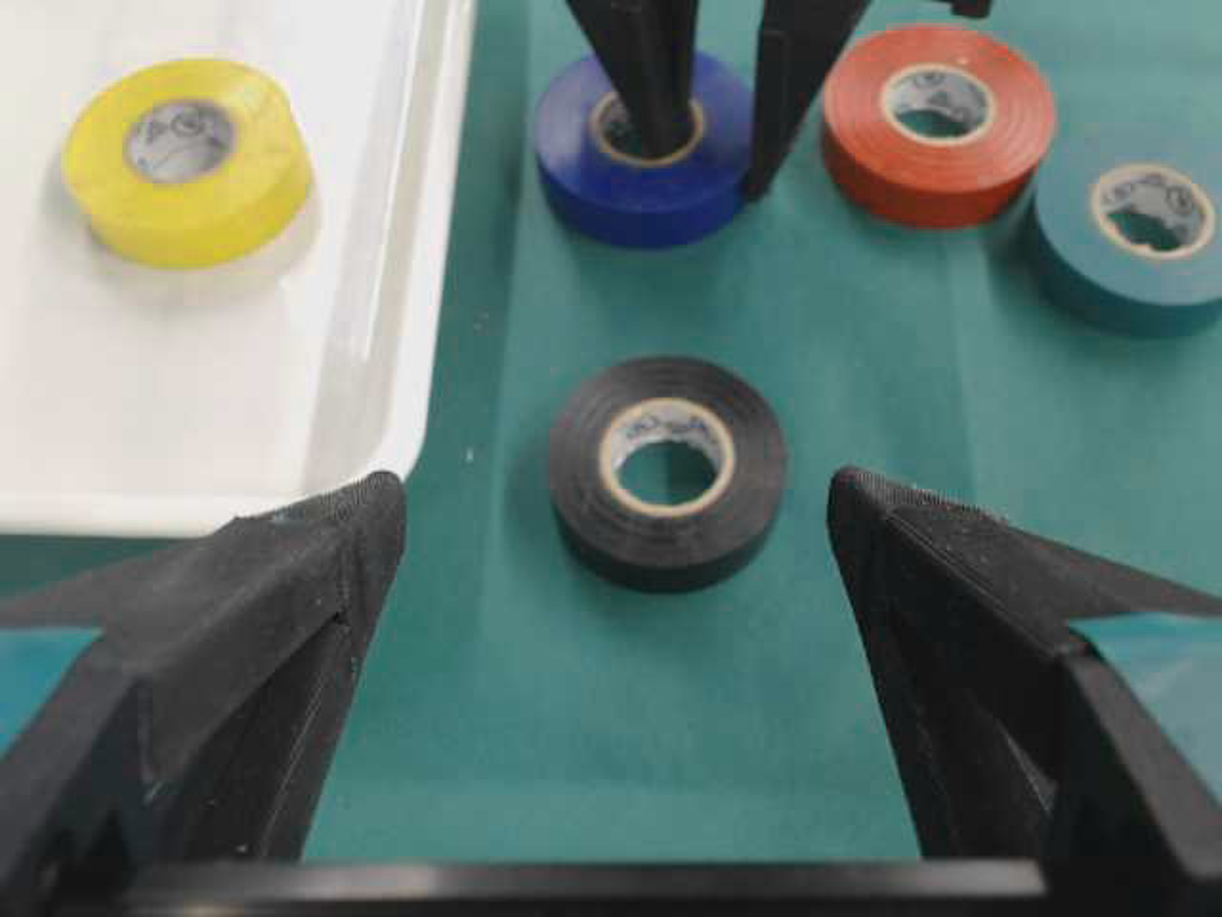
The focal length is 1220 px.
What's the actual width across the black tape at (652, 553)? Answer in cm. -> 6 centimeters.
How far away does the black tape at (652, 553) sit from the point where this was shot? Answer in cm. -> 32 centimeters.
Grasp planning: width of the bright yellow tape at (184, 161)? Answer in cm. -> 7 centimeters.
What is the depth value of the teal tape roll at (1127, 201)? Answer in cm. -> 39 centimeters.
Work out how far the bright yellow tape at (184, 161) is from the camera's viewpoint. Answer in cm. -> 39 centimeters.
